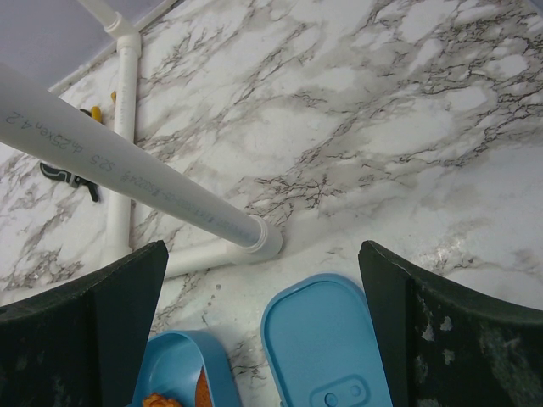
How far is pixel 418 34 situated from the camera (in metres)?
0.33

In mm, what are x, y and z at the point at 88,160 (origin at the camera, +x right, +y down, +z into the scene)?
(-76, -19, 136)

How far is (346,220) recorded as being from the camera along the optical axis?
0.30 m

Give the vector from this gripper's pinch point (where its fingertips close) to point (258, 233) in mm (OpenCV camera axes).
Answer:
(-7, 3, 125)

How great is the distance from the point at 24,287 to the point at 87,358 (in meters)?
0.48

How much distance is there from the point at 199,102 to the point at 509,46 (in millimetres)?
332

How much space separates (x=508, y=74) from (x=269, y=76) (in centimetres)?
23.7

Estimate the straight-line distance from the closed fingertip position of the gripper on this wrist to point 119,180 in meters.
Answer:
0.07

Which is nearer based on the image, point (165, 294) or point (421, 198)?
point (421, 198)

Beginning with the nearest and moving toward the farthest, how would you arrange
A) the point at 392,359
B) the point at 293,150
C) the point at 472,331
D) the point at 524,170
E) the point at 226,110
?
1. the point at 472,331
2. the point at 392,359
3. the point at 524,170
4. the point at 293,150
5. the point at 226,110

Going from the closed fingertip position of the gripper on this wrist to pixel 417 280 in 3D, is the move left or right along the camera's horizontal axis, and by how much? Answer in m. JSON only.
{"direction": "right", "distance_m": 0.047}

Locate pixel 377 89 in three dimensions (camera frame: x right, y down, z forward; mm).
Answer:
(103, -116, 329)

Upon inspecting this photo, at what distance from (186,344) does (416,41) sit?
37.6cm

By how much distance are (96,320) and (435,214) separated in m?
0.26

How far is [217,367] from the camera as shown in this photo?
283mm

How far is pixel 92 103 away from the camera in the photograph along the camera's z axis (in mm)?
521

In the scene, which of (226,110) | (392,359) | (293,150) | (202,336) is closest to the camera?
(392,359)

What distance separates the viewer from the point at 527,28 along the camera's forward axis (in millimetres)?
288

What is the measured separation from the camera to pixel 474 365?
0.207 feet

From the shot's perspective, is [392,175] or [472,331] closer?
[472,331]

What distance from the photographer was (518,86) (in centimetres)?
27.7

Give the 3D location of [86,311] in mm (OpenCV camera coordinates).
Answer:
(-50, 28, 88)

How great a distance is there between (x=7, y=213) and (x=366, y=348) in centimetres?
57.8

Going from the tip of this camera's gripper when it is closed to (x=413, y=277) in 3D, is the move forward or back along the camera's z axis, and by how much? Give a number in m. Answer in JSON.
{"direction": "back", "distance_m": 0.053}

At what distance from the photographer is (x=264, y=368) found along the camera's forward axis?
0.966 feet

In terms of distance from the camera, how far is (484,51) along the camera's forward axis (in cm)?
29.8

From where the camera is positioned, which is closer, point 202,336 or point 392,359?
point 392,359
